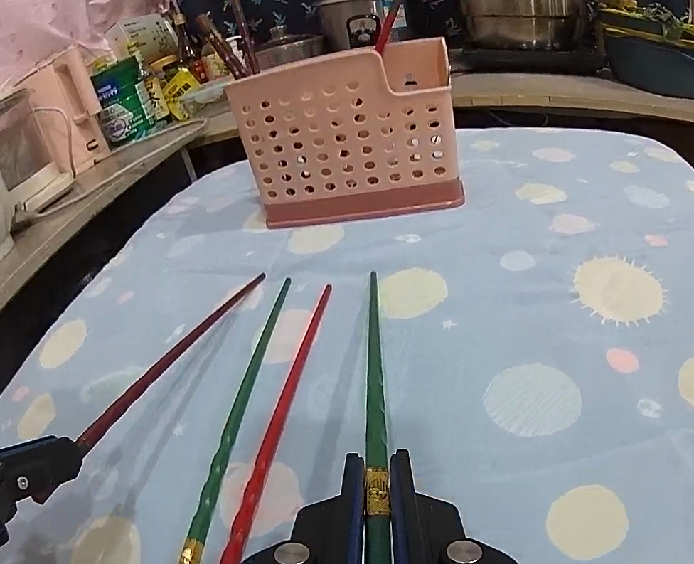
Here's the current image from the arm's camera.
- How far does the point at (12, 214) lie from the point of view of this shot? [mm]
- 523 mm
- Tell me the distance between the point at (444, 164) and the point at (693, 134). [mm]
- 600 mm
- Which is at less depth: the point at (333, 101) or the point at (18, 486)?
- the point at (18, 486)
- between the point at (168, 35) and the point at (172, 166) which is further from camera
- the point at (168, 35)
